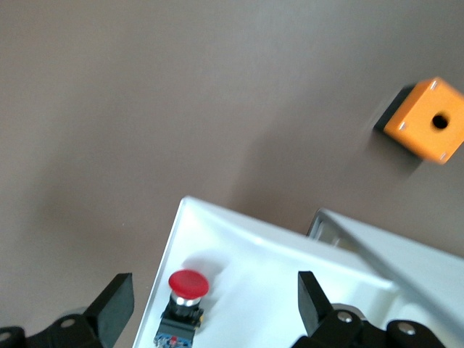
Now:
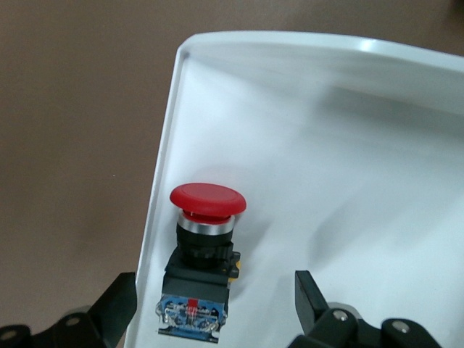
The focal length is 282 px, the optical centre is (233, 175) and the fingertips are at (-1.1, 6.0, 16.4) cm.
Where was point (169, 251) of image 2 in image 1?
[163, 306]
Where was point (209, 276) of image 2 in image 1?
[185, 325]
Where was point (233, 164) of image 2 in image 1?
[204, 258]
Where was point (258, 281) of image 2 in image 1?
[211, 324]
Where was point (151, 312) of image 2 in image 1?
[150, 341]
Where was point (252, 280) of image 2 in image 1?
[209, 325]
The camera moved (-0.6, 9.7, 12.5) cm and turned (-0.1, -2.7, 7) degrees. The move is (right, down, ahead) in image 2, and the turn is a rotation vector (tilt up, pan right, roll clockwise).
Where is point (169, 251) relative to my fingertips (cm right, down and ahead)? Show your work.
Match in image 1: (163, 306)
Lens distortion: small
With the camera's turn undone = (163, 306) rotated by (0.1, 2.7, -7) degrees = (193, 311)
Disparity in y = 311 - 251 = 60 px
Pixels from centre = 311 - 175 = 136 px
Depth = (focal length × move down - pixels from centre × move ahead) / disparity = (282 × 9.7 - 136 × 12.5) / 60 = (2735.4 - 1700) / 60 = 1035.4 / 60 = 17.3 cm
Right of the camera = (x - centre x) × depth / focal length = (169 - 233) × 17.3 / 282 = -3.9 cm
Down from the camera = (y - centre y) × depth / focal length = (251 - 175) × 17.3 / 282 = 4.7 cm
From the fingertips = (right, down, depth) - fingertips = (-3.9, 4.7, 17.3) - (-1.1, 6.0, 16.4) = (-2.8, -1.3, 0.9) cm
Is that point where the fingertips would close? maybe
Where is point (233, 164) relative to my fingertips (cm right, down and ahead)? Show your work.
Match in image 1: (204, 258)
Lens distortion: small
With the camera's turn undone = (204, 258) rotated by (0.1, 2.7, -7) degrees = (228, 259)
Disparity in y = 259 - 164 = 95 px
Pixels from centre = 259 - 175 = 84 px
Depth = (focal length × move down - pixels from centre × move ahead) / disparity = (282 × 9.7 - 84 × 12.5) / 95 = (2735.4 - 1050) / 95 = 1685.4 / 95 = 17.7 cm
Right of the camera = (x - centre x) × depth / focal length = (233 - 233) × 17.7 / 282 = 0.0 cm
Down from the camera = (y - centre y) × depth / focal length = (164 - 175) × 17.7 / 282 = -0.7 cm
From the fingertips = (right, down, depth) - fingertips = (0.0, -0.7, 17.7) - (-1.1, 6.0, 16.4) = (1.1, -6.7, 1.3) cm
Is that point where the fingertips would close? no
